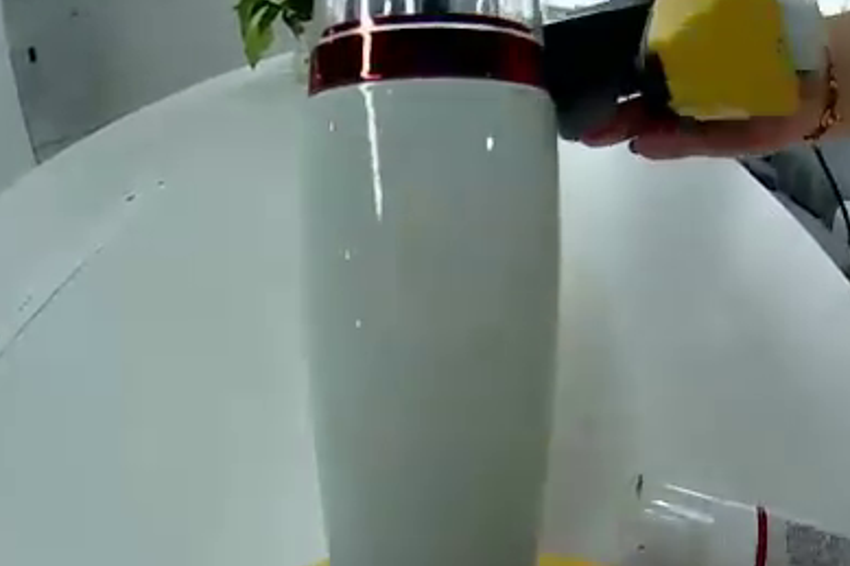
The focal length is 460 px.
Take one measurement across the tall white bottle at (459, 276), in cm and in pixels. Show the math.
Actual span ~ 3.6 cm
Edges: (307, 280), (556, 274)
Span in the image = sqrt((556 - 307)**2 + (280 - 274)**2) = 249 px
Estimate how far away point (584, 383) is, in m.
0.17
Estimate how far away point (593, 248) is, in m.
0.25
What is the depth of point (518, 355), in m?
0.06
